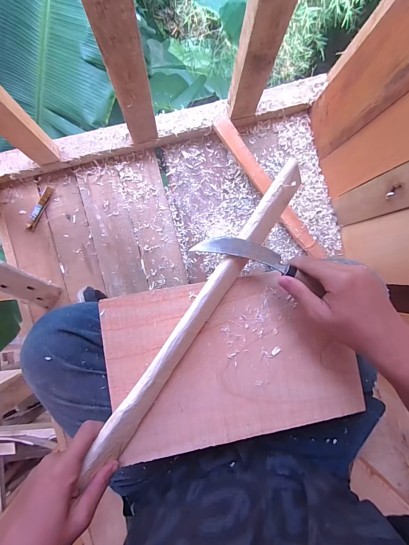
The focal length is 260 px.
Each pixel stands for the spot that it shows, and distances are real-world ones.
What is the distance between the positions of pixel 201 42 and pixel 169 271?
223.8 centimetres

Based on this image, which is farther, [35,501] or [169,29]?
[169,29]

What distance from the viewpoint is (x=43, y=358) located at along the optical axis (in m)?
0.300

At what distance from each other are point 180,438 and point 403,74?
542 millimetres

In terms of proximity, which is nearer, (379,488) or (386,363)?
(386,363)

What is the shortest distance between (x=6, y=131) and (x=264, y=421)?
0.567 metres

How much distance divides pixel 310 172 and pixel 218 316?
0.422 m

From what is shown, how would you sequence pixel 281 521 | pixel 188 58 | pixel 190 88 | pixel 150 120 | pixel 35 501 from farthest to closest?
pixel 188 58 → pixel 190 88 → pixel 150 120 → pixel 281 521 → pixel 35 501

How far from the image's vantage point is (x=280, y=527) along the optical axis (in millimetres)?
261

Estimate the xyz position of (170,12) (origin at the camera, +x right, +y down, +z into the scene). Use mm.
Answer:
(-280, -2031, 2069)

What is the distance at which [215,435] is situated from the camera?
33.6cm

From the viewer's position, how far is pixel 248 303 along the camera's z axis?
35.5 cm

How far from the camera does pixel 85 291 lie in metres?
0.482

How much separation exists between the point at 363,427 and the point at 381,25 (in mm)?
583

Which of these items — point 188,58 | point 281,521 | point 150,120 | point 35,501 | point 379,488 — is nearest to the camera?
point 35,501

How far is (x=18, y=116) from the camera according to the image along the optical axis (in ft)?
1.262

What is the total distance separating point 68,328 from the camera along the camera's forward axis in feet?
1.037

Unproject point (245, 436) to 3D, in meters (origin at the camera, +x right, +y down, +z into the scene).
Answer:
(0.049, 0.210, 0.342)

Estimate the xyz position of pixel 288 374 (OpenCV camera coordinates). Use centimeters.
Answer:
(10.9, 13.5, 36.2)

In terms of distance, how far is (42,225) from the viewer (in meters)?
0.542

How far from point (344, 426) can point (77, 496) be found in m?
0.376

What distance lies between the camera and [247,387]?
34.8 centimetres

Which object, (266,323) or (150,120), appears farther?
(150,120)
